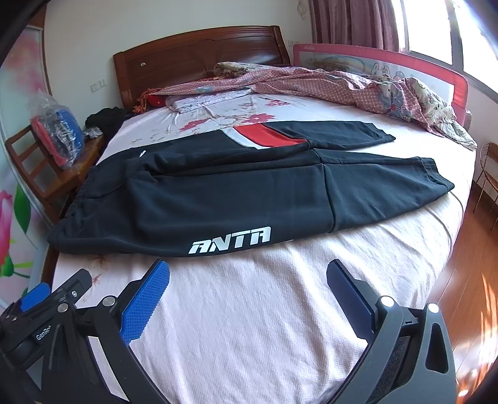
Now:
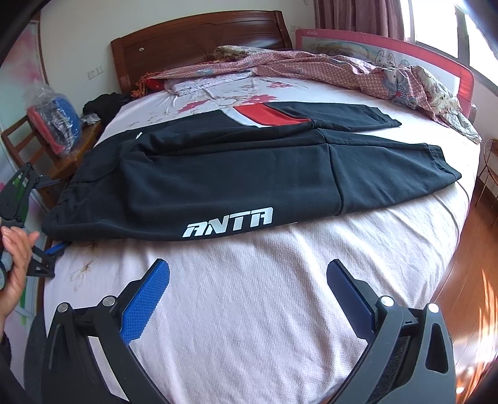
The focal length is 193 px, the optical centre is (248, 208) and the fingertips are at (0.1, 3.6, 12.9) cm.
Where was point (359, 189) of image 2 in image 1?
[351, 207]
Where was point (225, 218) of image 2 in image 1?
[228, 237]
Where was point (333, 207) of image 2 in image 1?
[326, 225]
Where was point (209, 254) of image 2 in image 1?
[213, 269]
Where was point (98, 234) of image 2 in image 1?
[107, 249]
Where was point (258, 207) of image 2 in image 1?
[257, 226]
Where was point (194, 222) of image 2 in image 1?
[199, 240]
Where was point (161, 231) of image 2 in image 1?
[167, 247]
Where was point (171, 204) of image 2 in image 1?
[177, 222]
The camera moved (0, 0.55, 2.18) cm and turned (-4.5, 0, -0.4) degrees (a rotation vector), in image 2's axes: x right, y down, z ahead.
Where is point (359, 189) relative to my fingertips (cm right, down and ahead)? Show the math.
In image 1: (351, 207)
Lens distortion: too large to triangulate
Estimated depth: about 22.7 cm
Right of the camera: about 14.9 cm
Down from the camera: about -2.5 cm
Offset = (right, down, depth) - fingertips = (14.9, -2.5, 22.7) - (0.1, 3.6, 12.9) = (14.8, -6.1, 9.8) cm
If I closed now, would that point be between the fingertips? no
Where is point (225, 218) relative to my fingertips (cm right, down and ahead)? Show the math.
In image 1: (228, 237)
Lens distortion: small
With the camera's turn undone = (228, 237) rotated by (4.5, 0, 0.4) degrees = (228, 222)
Parallax in y = 222 - 218 = 4 px, too small to triangulate
Estimated depth: about 21.3 cm
Right of the camera = (x - centre x) * depth / focal length = (225 - 248) * 21.3 / 193 = -2.5 cm
Down from the camera = (y - centre y) * depth / focal length = (218 - 208) * 21.3 / 193 = 1.1 cm
Offset = (right, down, depth) - fingertips = (-2.5, 1.1, 21.3) - (0.1, 3.6, 12.9) = (-2.6, -2.5, 8.4) cm
If I closed now, would that point be between the fingertips? no
